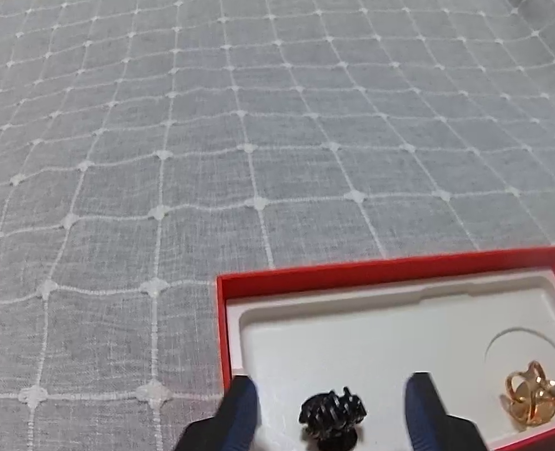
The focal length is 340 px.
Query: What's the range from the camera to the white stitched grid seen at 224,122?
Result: 382 mm
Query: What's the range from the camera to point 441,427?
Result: 81 mm
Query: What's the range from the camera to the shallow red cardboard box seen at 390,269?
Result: 173 mm
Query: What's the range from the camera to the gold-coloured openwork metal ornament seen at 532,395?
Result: 135 mm
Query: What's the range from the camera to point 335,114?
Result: 407 mm
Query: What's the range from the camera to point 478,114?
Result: 429 mm
